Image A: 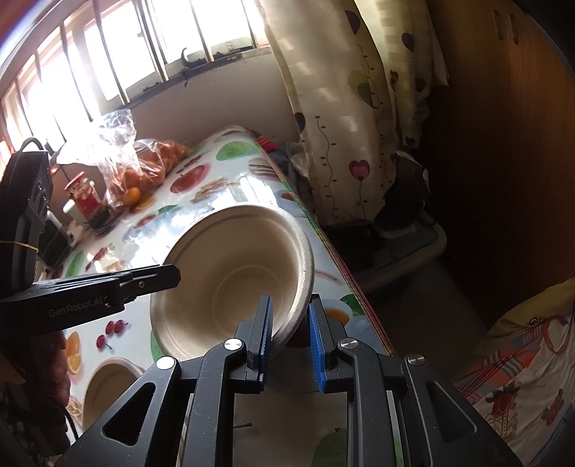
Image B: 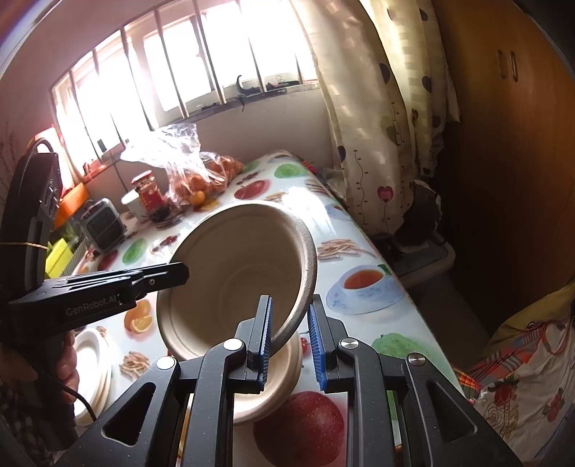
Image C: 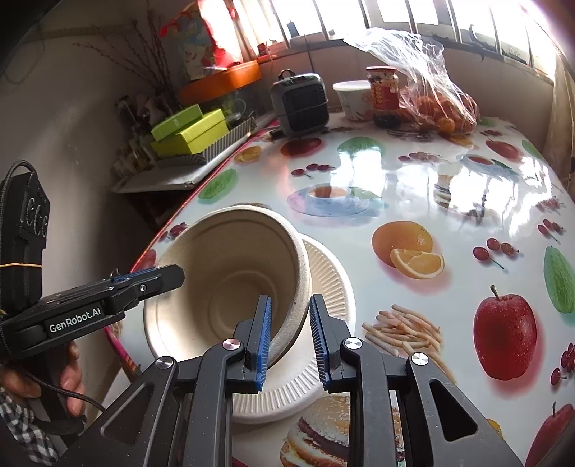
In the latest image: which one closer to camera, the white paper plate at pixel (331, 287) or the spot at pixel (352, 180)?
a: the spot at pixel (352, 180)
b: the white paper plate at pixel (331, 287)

b: the white paper plate at pixel (331, 287)

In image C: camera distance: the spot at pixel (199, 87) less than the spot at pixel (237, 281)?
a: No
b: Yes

a: No

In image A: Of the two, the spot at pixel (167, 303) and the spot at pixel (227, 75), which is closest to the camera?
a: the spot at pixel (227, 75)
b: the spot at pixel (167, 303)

b: the spot at pixel (167, 303)

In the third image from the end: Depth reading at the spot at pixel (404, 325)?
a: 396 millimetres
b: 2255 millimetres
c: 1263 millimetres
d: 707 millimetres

d: 707 millimetres

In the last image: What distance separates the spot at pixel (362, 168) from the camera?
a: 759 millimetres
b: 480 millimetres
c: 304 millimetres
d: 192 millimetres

c: 304 millimetres

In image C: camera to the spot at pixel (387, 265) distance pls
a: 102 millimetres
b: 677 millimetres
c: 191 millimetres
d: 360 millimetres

c: 191 millimetres

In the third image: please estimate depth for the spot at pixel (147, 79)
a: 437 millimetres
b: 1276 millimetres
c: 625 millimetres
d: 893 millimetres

c: 625 millimetres

